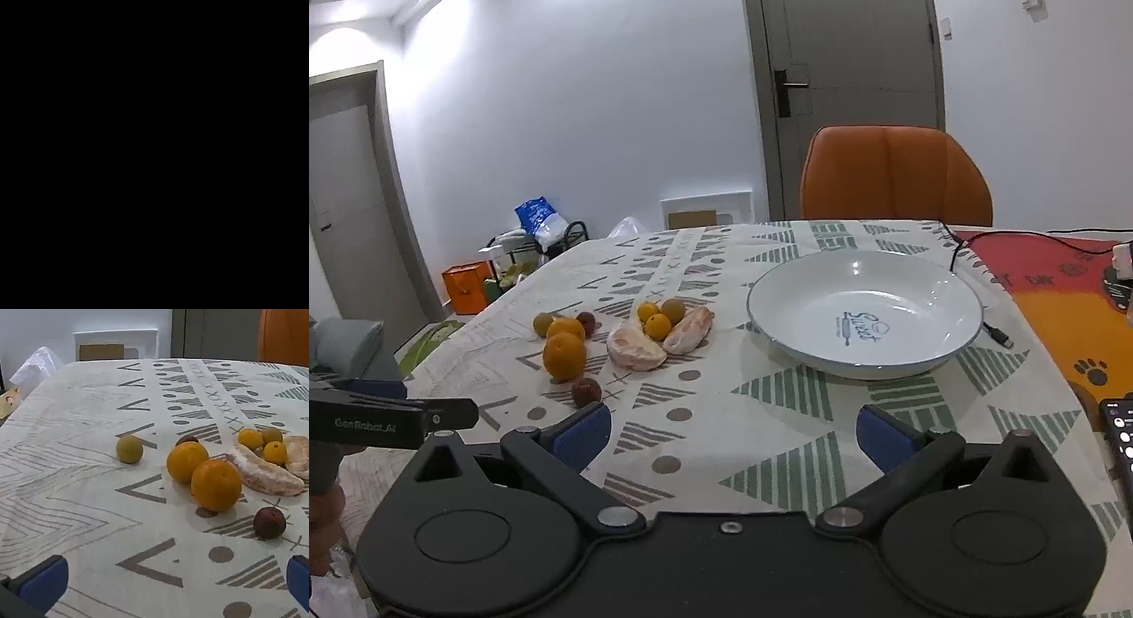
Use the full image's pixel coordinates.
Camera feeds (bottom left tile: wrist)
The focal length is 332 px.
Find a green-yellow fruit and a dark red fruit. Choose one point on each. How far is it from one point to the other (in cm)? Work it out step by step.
Green-yellow fruit: at (129, 448), depth ≈ 31.6 cm
Dark red fruit: at (269, 522), depth ≈ 24.5 cm
Offset in the image plane ≈ 13.2 cm
Depth offset = 31.6 − 24.5 = 7.1 cm
Total distance = √(offset in the image plane² + depth offset²) = √(13.2² + 7.1²) = 15.0 cm
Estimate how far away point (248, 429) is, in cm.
34.8
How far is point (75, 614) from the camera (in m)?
0.19
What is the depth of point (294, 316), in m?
0.79
